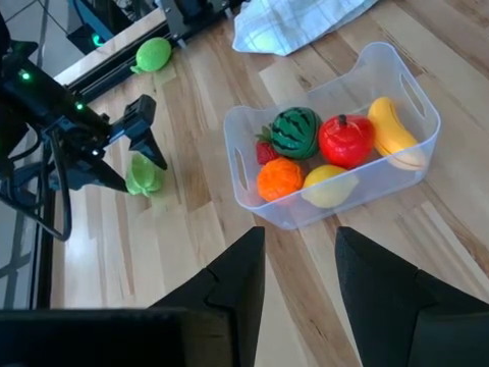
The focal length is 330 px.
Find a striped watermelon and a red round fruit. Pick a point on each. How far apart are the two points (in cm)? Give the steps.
Striped watermelon: pixel (295, 125), depth ≈ 34.8 cm
Red round fruit: pixel (347, 133), depth ≈ 32.6 cm
Difference across the image ≈ 5.1 cm
Depth difference = 34.8 - 32.6 = 2.2 cm
Total distance = √(difference across the image² + depth difference²) = √(5.1² + 2.2²) = 5.6 cm
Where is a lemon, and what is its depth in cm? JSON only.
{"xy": [327, 195], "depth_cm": 30.6}
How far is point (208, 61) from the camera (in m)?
0.567
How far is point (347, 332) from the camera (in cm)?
29.8
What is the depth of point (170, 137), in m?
0.515
